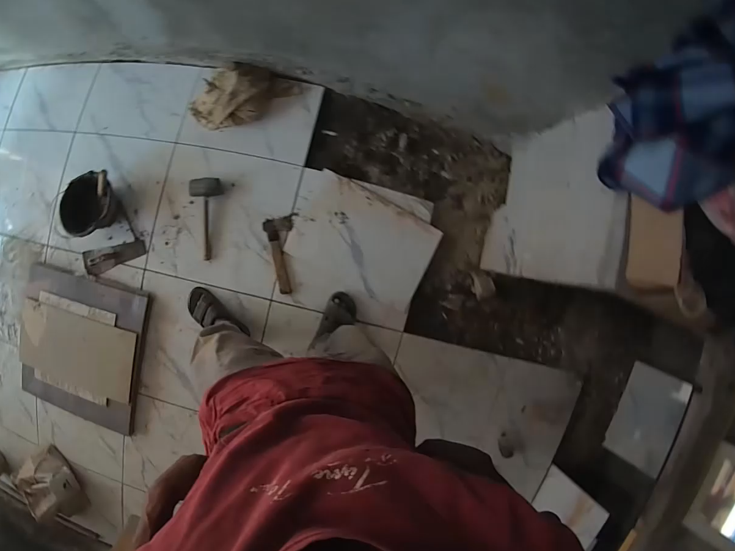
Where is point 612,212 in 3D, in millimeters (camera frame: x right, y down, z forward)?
(613, -161, 778)

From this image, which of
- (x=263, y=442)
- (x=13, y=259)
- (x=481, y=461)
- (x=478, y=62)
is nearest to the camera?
(x=263, y=442)

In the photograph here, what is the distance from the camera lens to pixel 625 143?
1.985 feet

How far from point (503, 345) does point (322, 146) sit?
112.4cm

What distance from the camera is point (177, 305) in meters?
1.307

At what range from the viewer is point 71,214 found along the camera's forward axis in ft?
3.614

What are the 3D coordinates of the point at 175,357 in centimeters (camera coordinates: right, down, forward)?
(-75.1, 32.2, 131.8)

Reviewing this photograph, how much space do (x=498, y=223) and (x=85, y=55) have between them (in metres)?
1.886

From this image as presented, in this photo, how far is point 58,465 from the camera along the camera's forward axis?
1167 mm

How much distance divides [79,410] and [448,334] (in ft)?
5.477

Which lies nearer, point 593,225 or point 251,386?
point 251,386

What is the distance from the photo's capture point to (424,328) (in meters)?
1.473

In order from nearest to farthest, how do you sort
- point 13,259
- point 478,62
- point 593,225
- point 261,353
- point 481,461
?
1. point 481,461
2. point 261,353
3. point 593,225
4. point 478,62
5. point 13,259

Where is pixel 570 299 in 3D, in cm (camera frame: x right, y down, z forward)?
(99.0, 9.9, 162.8)

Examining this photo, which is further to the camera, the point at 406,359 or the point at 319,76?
the point at 406,359

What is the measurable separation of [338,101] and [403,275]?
73.4cm

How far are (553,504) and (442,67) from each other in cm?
207.4

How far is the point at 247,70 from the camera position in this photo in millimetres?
1185

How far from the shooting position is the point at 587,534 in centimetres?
121.3

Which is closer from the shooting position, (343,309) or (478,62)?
(478,62)

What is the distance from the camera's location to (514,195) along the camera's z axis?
1339mm

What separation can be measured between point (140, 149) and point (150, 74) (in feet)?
1.228

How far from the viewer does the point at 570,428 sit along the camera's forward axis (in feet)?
5.680
